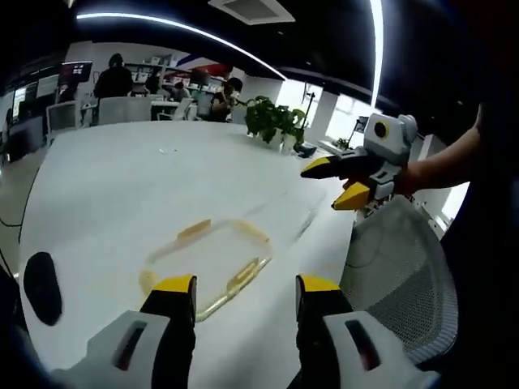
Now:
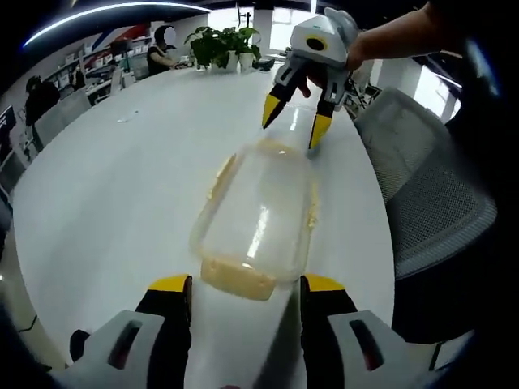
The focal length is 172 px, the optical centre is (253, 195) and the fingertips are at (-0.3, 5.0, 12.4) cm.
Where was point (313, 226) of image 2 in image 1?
[226, 299]
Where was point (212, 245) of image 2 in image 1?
[159, 269]
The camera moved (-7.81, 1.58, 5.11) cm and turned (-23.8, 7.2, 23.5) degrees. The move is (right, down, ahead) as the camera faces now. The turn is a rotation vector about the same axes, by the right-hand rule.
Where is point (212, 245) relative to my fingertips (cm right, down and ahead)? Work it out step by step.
Match in image 1: (159, 269)
Lens distortion: too large to triangulate
Depth ≈ 15.5 cm
Right of the camera ≈ -3.9 cm
Down from the camera ≈ 4.7 cm
Offset = (right, down, depth) − fingertips = (-3.9, 4.7, 15.5) − (-0.3, 5.0, 12.4) = (-3.6, -0.3, 3.1) cm
Would closing now pinch that exact spot? no
